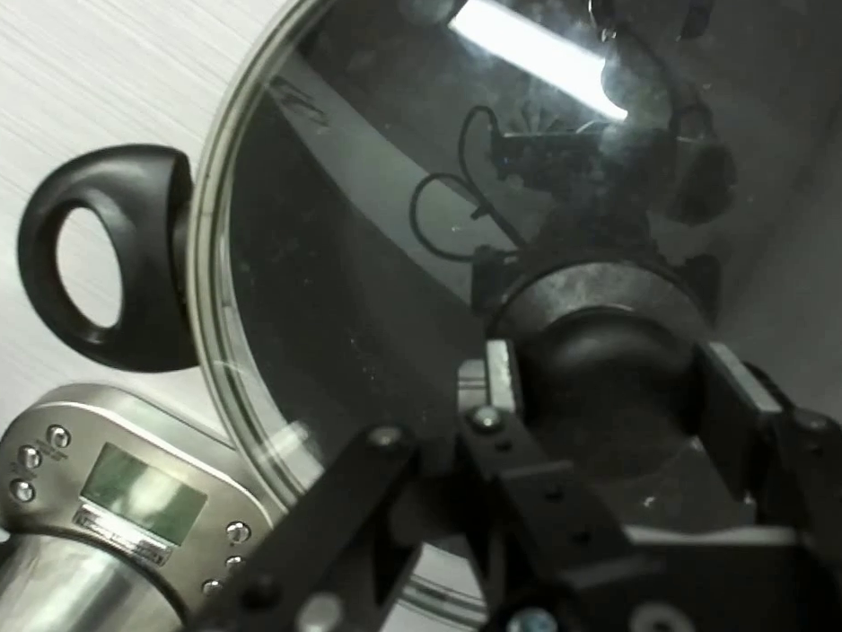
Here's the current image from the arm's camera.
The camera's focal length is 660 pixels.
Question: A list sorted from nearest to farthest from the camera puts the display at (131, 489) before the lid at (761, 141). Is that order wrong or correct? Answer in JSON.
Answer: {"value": "wrong"}

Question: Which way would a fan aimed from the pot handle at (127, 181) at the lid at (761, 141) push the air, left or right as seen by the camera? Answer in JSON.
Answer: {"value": "right"}

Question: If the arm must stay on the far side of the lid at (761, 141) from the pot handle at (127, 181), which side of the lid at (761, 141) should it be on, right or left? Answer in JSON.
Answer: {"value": "right"}

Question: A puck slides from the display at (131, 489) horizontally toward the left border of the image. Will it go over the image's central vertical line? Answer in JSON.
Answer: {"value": "no"}

